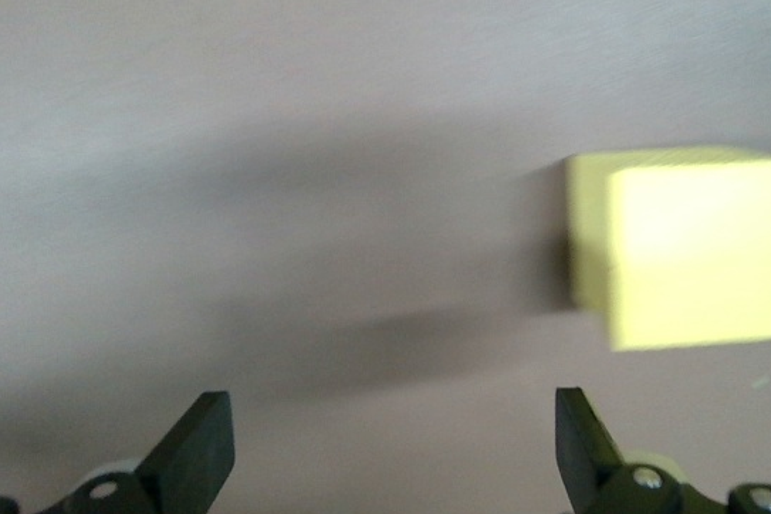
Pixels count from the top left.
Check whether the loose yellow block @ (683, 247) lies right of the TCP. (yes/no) yes
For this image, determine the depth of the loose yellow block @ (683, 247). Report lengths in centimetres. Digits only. 18.0
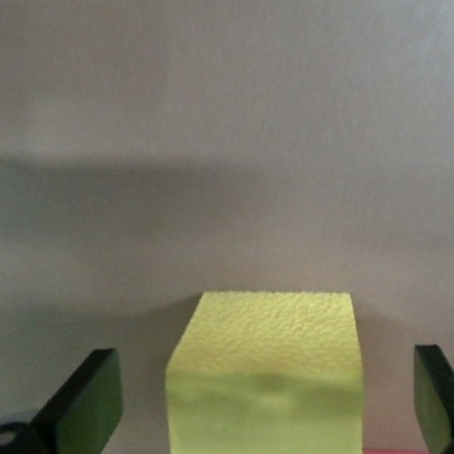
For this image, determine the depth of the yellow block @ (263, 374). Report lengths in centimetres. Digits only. 14.7
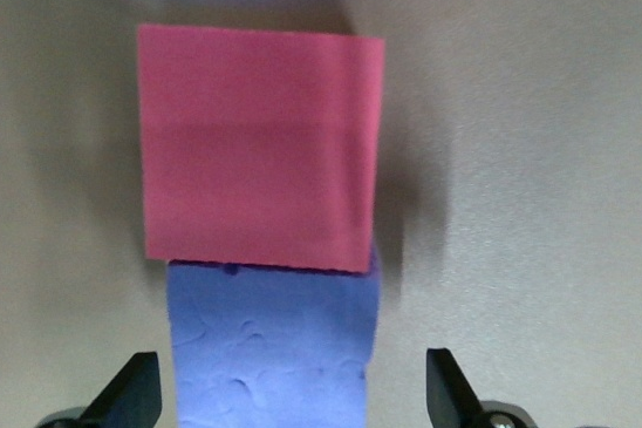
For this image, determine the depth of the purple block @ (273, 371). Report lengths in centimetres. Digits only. 12.9
